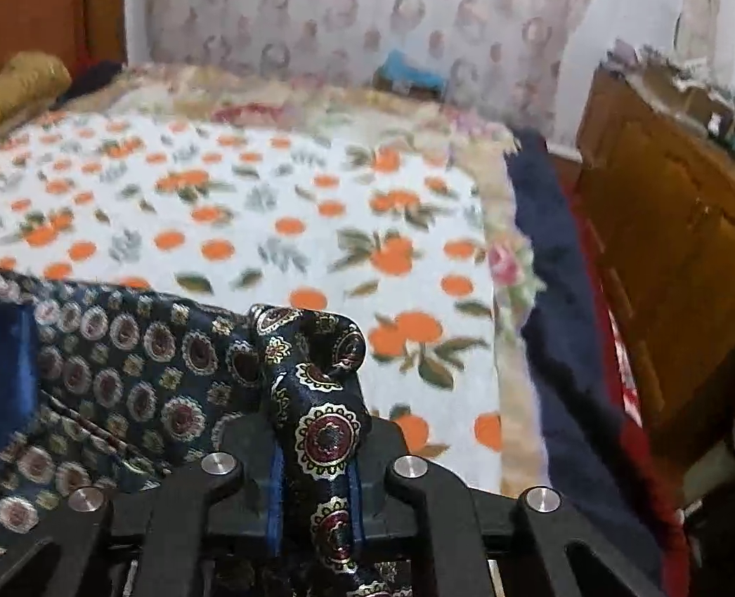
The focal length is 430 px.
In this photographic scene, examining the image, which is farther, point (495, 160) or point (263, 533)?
point (495, 160)

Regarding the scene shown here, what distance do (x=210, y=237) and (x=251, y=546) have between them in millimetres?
229

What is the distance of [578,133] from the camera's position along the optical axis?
6.333 ft

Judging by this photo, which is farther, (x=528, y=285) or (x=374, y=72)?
(x=374, y=72)

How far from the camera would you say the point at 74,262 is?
8.97 inches

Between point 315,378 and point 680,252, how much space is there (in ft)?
4.570

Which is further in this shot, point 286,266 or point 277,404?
point 286,266

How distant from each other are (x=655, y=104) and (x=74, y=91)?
200.5 cm

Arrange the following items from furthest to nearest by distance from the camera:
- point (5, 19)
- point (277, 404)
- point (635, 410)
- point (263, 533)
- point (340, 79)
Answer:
point (340, 79) → point (5, 19) → point (635, 410) → point (277, 404) → point (263, 533)

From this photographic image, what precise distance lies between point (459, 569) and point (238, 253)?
0.232 meters

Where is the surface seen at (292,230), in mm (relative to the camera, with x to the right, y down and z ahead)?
(-49, -45, 281)

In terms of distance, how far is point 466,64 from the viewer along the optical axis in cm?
181.1

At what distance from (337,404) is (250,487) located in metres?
0.026

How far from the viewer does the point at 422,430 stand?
7.54 inches

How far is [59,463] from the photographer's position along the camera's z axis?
13.0 centimetres

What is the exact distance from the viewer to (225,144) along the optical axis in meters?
0.365

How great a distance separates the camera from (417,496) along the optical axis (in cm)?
7.6

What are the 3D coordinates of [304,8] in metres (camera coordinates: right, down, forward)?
(-0.260, -1.380, 1.720)

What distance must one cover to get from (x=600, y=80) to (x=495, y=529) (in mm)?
2236

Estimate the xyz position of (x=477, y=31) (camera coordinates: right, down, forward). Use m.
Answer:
(0.552, -1.214, 1.699)

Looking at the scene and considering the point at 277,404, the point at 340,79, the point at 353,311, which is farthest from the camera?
the point at 340,79

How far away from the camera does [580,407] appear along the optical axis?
0.533m

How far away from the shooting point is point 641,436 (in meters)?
0.468
